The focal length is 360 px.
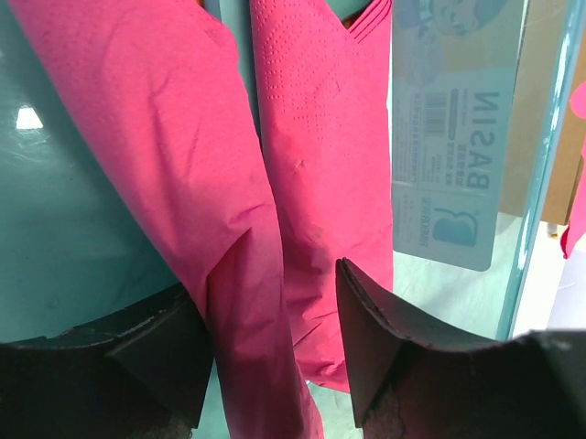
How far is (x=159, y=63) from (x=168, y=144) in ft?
0.062

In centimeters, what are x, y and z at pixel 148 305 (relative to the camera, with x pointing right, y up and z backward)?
(-3.7, -2.1, -9.4)

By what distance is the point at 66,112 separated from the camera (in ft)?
0.341

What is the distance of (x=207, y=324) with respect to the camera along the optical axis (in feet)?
0.381

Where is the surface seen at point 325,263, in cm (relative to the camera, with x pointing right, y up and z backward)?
(1.4, -1.6, -14.7)

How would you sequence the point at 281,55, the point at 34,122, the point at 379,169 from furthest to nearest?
the point at 379,169, the point at 281,55, the point at 34,122

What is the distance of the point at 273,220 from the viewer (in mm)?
112

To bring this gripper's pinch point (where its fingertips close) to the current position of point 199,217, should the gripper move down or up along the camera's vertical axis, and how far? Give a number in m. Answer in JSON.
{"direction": "up", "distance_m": 0.019}

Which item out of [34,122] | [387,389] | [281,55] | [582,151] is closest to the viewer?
[387,389]

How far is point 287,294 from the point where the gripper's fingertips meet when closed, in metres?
0.013

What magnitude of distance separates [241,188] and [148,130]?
1.14 inches

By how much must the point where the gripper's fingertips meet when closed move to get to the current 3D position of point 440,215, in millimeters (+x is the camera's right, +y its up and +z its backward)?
(74, 21, -16)

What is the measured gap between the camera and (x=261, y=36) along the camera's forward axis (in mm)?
119

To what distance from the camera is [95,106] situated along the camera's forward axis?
0.082 metres

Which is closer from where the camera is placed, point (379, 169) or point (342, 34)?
point (342, 34)

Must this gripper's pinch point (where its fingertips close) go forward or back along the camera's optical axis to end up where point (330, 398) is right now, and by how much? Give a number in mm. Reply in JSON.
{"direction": "forward", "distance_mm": 92}

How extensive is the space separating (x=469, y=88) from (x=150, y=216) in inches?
4.91

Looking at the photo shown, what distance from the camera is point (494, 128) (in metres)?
0.139

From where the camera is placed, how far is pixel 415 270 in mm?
274

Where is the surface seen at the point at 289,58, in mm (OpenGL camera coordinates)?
(0, 56, -122)

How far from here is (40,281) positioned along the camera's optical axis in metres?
0.111

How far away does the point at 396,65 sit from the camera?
0.489ft

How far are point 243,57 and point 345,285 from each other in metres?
0.087

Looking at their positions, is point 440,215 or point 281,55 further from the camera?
point 440,215

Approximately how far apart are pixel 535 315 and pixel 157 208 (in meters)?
0.692

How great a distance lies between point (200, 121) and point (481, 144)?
0.112 metres
